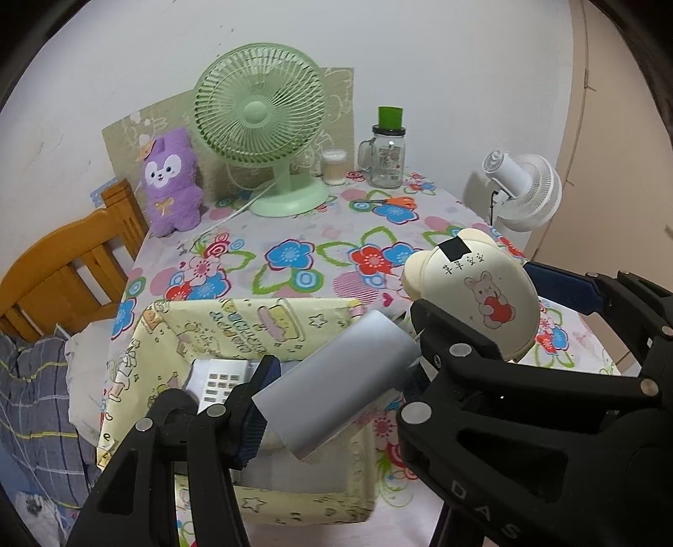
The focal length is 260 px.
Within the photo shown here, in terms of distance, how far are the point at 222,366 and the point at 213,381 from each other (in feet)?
0.061

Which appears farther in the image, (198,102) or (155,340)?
(198,102)

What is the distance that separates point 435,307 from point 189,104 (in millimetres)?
593

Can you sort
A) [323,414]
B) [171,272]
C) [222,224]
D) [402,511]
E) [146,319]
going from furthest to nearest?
1. [222,224]
2. [171,272]
3. [146,319]
4. [402,511]
5. [323,414]

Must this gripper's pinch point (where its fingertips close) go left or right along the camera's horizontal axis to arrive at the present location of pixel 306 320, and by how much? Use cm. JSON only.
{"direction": "left", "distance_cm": 2.6}

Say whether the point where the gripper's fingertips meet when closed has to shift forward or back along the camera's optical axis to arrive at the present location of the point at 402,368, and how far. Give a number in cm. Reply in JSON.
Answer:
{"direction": "back", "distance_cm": 4.9}

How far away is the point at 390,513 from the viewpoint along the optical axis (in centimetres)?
15.6

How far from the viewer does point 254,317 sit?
0.200 metres

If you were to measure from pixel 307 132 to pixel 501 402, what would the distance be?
1.353 feet

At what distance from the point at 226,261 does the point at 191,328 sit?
19.8 centimetres

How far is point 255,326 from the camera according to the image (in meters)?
0.206

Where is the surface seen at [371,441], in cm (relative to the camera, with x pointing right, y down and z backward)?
(1.8, 8.2, -12.7)

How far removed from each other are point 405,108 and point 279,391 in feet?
2.350

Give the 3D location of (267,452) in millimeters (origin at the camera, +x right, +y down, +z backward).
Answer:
(-63, 138, -190)

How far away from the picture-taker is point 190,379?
0.234m

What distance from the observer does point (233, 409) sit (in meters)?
0.073

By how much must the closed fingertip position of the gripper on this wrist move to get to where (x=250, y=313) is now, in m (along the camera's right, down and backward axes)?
(-0.070, -0.020, -0.066)

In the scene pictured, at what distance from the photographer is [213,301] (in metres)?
0.193

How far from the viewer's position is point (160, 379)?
7.39 inches

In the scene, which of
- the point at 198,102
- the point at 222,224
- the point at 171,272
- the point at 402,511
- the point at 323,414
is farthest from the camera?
the point at 222,224

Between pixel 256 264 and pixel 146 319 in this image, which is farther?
pixel 256 264

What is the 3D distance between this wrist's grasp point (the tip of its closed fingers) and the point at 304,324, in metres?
0.080

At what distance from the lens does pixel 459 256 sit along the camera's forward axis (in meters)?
0.127

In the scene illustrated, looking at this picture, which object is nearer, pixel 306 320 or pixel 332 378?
pixel 332 378

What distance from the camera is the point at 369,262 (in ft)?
1.205

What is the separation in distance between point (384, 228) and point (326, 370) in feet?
1.246

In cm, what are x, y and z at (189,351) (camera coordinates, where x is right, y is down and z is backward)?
(-15.8, 6.0, -23.7)
